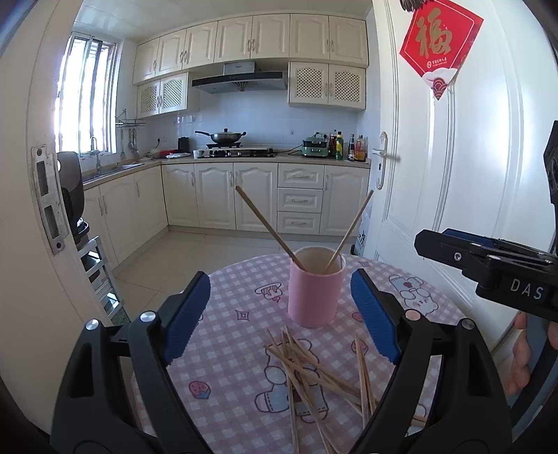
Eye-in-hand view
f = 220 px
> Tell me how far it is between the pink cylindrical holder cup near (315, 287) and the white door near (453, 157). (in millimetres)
514
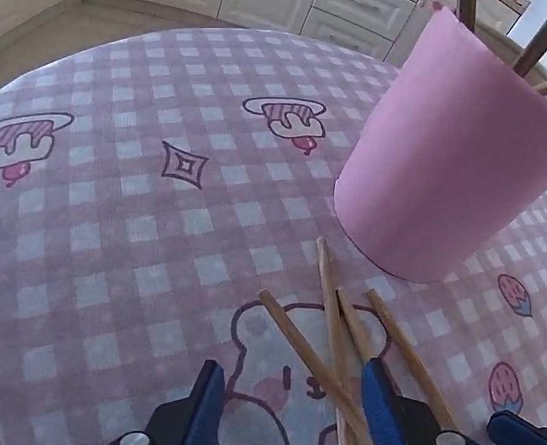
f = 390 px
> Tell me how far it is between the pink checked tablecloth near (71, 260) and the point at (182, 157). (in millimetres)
74
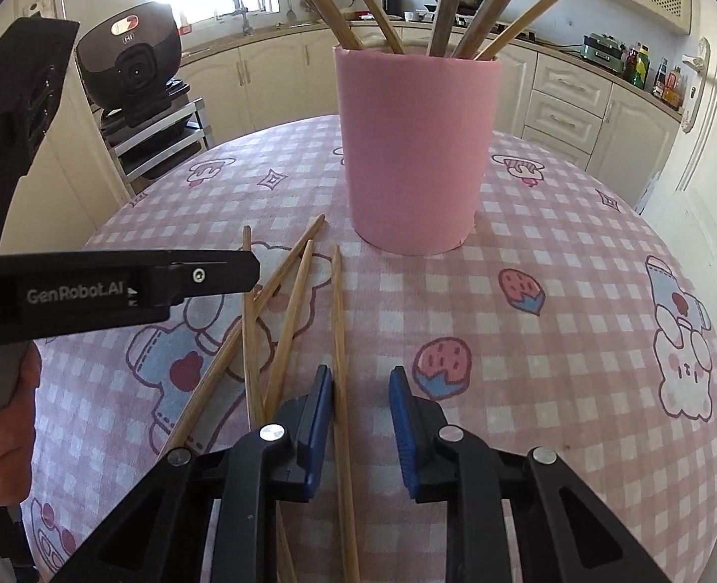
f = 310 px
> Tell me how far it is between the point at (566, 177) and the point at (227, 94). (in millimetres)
1567
